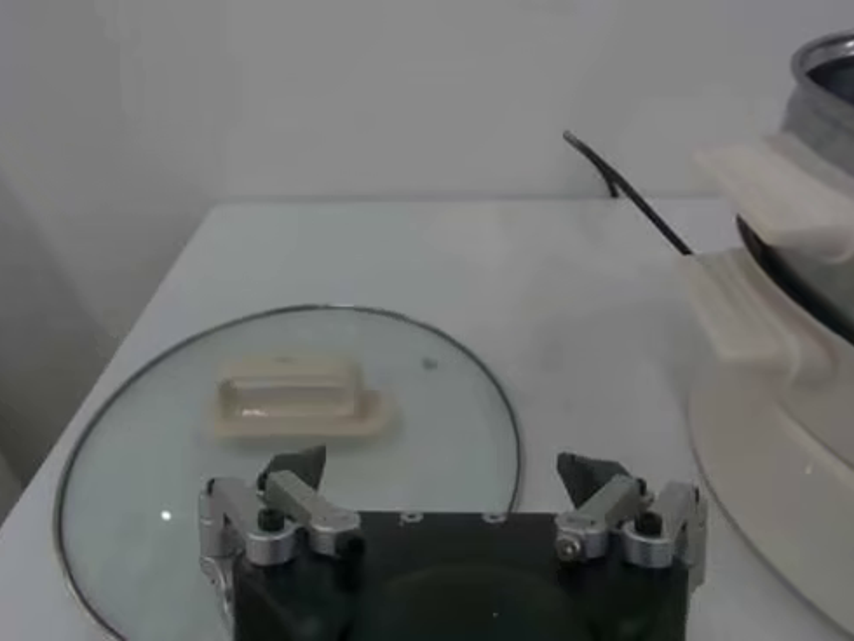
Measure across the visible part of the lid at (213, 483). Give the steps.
Actual size ≈ 27.4 cm
Opposite edges: (59, 553), (482, 364)
Size in the image = √((482 − 59)² + (553 − 364)²) = 463 px
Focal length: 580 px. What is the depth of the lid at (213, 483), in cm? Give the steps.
Depth = focal length × actual size / size in the image = 580 × 27.4 / 463 = 34.3 cm
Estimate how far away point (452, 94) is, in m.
0.564
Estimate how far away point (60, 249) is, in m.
0.658
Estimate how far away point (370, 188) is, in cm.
62.0
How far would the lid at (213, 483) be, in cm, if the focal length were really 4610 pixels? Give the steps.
Depth = focal length × actual size / size in the image = 4610 × 27.4 / 463 = 272.8 cm
